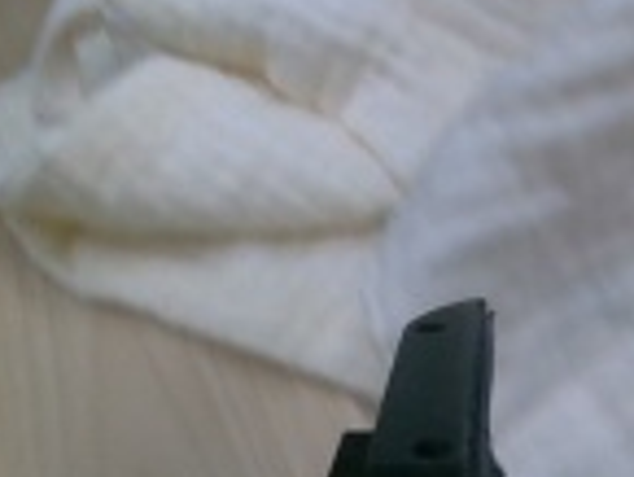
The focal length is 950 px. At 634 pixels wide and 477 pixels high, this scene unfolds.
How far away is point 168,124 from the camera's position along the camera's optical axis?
8.13 inches

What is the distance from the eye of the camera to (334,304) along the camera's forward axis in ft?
0.614

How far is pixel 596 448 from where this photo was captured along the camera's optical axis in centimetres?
15.2

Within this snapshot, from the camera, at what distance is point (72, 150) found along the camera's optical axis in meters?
0.209

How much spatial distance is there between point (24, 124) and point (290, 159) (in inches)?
2.97

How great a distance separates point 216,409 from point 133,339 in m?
0.026

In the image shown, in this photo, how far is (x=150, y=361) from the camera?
0.193 meters

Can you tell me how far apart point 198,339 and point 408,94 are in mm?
64

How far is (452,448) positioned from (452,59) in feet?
0.450

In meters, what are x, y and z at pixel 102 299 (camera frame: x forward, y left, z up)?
(0.206, 0.042, -0.013)

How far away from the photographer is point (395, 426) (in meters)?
0.077

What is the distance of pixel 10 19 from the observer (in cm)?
27.6

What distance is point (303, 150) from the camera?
0.658 ft

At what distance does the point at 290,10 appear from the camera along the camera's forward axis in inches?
8.13

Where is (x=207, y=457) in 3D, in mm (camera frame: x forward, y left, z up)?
(176, 19, -40)

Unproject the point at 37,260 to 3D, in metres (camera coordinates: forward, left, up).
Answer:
(0.218, 0.058, -0.005)

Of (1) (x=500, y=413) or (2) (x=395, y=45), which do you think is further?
(2) (x=395, y=45)

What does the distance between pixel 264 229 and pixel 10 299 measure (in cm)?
5.6

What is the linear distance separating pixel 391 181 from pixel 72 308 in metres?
0.071

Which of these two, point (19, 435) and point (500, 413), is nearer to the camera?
point (500, 413)
